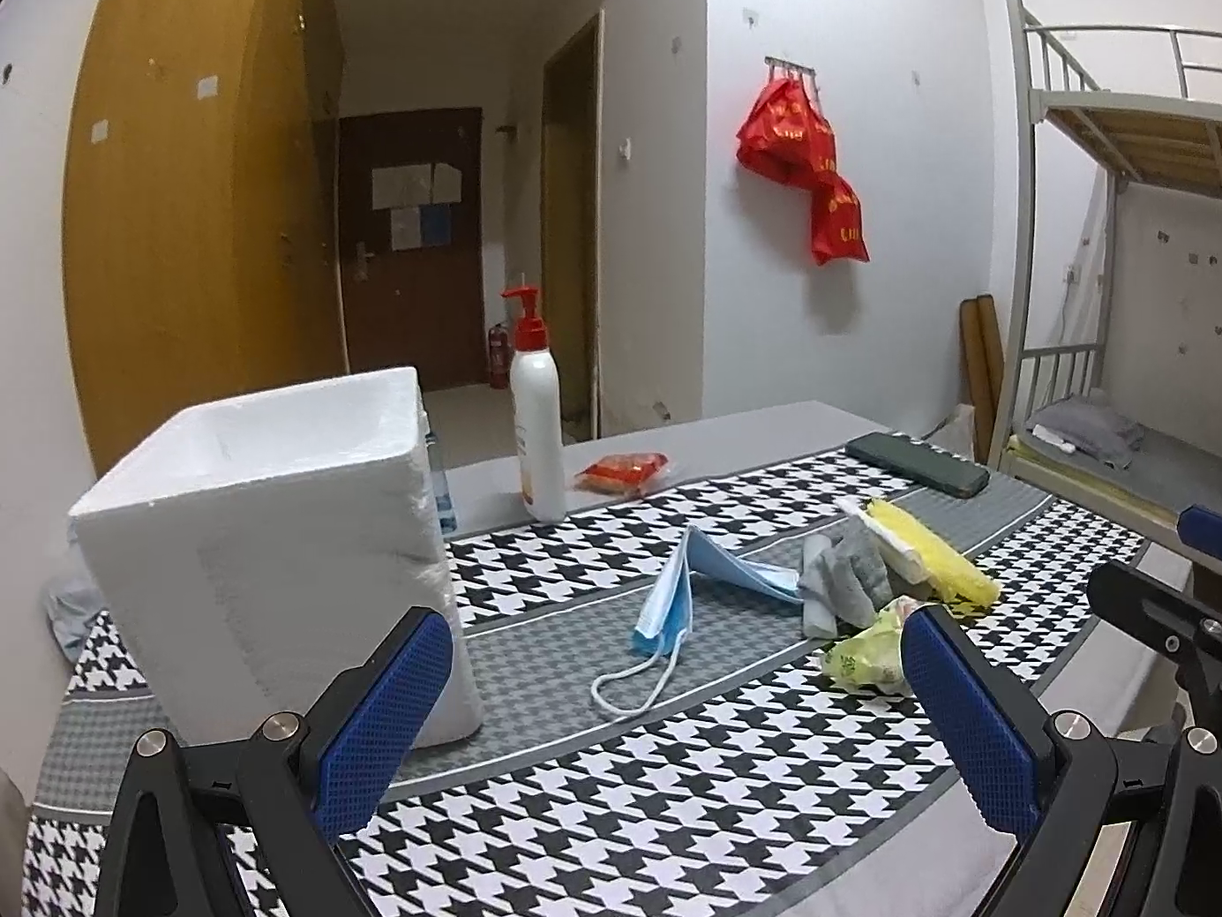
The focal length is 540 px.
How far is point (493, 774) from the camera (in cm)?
22.4
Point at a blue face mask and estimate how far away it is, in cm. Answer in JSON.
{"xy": [682, 597], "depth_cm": 32.3}
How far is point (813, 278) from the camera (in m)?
1.67
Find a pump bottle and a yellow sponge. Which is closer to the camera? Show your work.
Pump bottle: at (536, 420), depth ≈ 42.9 cm
Yellow sponge: at (932, 557), depth ≈ 34.1 cm
Depths: 34.1 < 42.9
Closer: yellow sponge
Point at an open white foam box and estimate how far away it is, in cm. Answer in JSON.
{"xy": [274, 535], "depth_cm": 16.7}
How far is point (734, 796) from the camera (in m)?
0.22
